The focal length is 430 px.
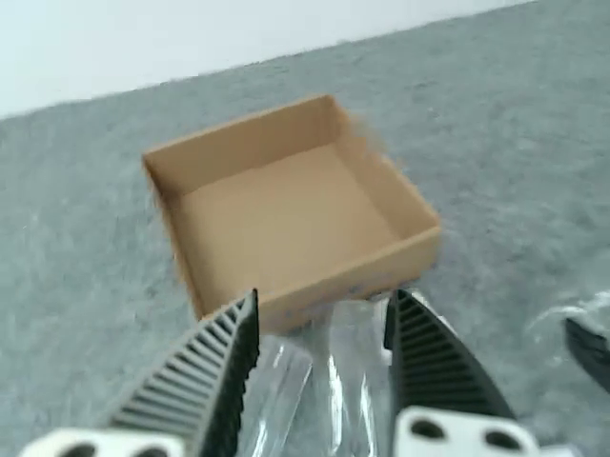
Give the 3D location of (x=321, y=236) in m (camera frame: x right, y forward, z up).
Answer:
(0.014, 0.330, -0.005)

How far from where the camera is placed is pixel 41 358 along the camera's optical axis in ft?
0.94

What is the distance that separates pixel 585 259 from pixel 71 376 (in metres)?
0.36

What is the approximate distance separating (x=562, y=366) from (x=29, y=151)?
1.536 ft

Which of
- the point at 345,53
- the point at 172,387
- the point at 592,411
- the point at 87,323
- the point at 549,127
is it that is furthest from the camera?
the point at 345,53

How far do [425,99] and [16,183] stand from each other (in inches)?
15.19

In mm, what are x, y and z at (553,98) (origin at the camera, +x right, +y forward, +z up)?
(240, 415, 127)

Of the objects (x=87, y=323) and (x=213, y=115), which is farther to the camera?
(x=213, y=115)

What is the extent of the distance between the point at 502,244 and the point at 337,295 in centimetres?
13.8

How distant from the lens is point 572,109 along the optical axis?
1.327ft

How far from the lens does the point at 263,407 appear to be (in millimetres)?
259

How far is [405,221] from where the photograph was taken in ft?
0.99

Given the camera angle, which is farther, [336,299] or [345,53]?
[345,53]

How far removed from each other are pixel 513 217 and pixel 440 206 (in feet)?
0.18

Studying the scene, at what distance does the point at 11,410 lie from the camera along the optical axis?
266 millimetres

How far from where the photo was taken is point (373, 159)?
31.7 cm

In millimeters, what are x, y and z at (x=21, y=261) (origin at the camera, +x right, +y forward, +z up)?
(-217, 332, -24)

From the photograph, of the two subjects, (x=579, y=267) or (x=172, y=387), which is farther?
(x=579, y=267)

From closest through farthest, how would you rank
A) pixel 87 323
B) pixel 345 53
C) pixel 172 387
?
pixel 172 387 → pixel 87 323 → pixel 345 53

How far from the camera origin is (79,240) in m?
0.34

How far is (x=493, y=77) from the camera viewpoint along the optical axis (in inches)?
17.25

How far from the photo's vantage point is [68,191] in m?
0.37

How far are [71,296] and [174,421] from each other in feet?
0.90
